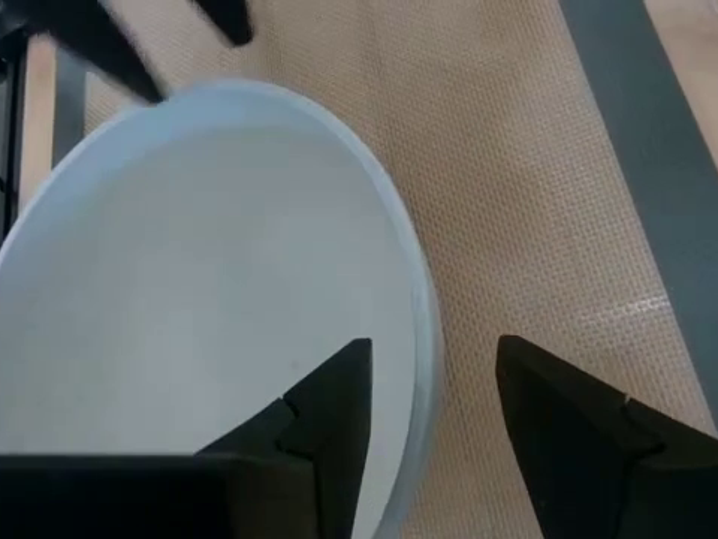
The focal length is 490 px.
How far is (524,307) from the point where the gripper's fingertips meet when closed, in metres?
0.06

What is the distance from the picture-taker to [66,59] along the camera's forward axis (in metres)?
0.30

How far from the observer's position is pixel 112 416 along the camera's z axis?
178mm

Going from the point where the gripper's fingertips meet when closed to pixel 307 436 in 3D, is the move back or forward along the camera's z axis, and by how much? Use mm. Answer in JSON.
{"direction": "back", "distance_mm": 46}

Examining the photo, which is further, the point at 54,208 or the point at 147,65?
the point at 54,208

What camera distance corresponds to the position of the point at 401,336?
0.494 ft

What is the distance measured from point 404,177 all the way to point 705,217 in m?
0.10

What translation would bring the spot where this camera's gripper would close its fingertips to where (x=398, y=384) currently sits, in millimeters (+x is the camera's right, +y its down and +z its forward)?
(-4, 16, 41)

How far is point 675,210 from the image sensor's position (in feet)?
0.47

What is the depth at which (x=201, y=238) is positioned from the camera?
18.2cm

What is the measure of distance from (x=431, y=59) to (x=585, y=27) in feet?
0.19

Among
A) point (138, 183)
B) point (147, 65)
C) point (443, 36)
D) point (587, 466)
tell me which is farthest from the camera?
point (443, 36)

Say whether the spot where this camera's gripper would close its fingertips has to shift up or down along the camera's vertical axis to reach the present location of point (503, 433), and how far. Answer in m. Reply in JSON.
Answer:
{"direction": "down", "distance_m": 0.033}

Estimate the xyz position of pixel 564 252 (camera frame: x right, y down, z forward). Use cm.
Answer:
(6.7, -0.6, 15.5)

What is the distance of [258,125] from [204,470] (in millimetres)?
137

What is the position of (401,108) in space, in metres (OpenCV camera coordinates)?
(0.017, -0.065, 0.195)

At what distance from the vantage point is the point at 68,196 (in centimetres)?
16.7

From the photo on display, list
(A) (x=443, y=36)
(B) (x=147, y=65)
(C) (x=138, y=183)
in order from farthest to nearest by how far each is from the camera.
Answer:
(A) (x=443, y=36), (C) (x=138, y=183), (B) (x=147, y=65)

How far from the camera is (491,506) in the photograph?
0.15 m

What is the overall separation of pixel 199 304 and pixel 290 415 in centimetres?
12.9

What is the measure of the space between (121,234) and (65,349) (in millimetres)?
45

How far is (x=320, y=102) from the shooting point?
0.703ft

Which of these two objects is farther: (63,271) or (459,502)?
(63,271)

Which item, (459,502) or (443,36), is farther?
(443,36)

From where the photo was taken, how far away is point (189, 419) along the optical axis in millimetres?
181

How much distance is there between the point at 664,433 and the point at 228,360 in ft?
0.50

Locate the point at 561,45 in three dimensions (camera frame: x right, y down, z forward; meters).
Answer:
(0.074, -0.081, 0.172)
